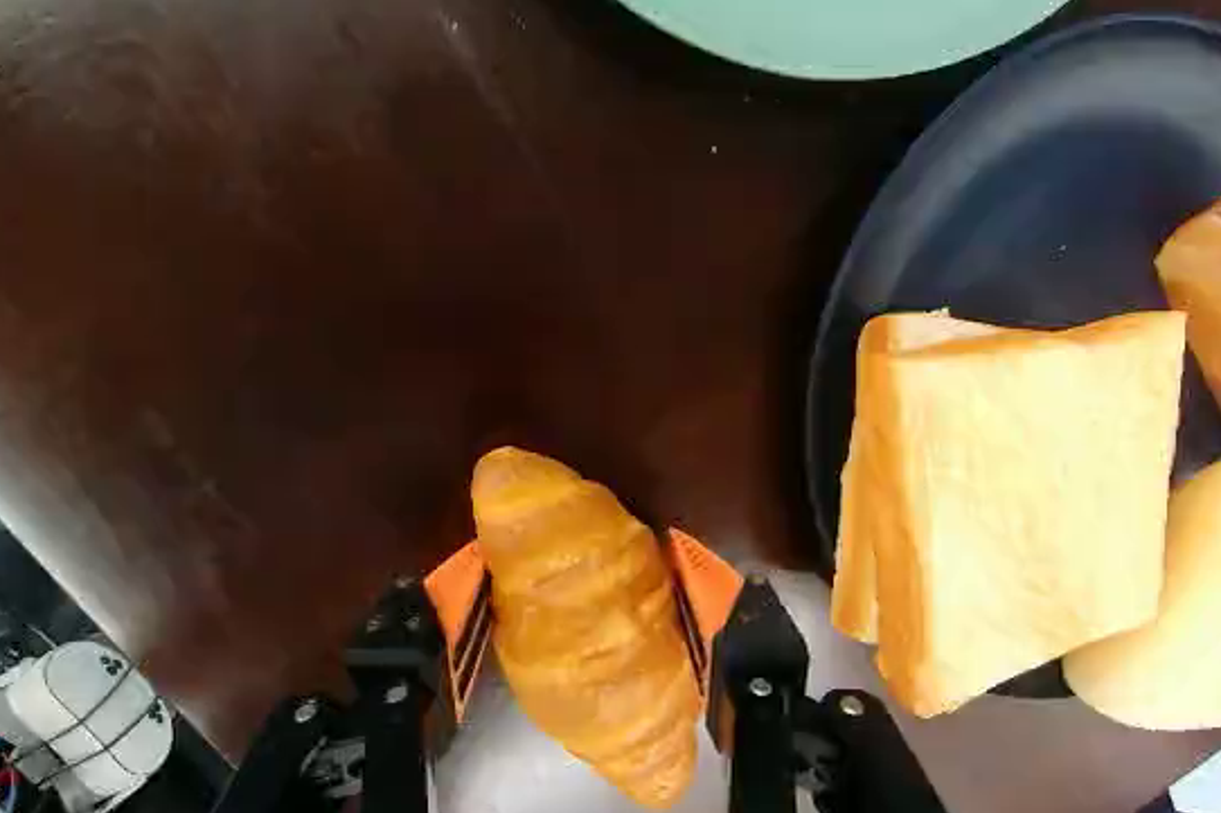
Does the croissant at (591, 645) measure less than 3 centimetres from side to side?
Nope.
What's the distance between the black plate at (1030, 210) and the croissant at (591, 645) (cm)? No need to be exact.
Roughly 21 centimetres in a straight line.
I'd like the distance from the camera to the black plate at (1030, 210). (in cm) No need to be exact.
Close to 19 centimetres.
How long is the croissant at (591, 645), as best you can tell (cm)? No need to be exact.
It measures roughly 12 centimetres.
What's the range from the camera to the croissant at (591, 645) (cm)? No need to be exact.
Looks like 16 centimetres.
